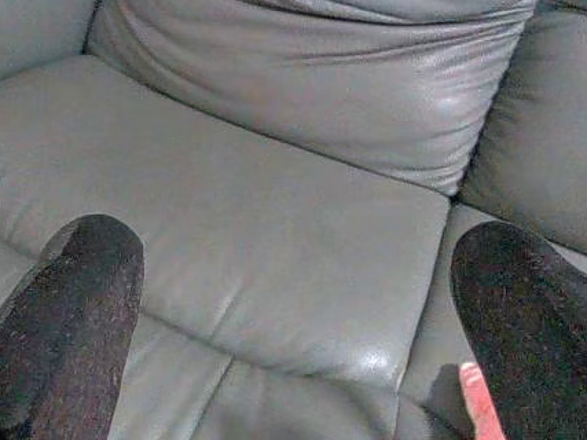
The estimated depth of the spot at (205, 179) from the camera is 606 millimetres.
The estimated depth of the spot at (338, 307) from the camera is 522 millimetres.
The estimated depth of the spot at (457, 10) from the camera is 615 millimetres.
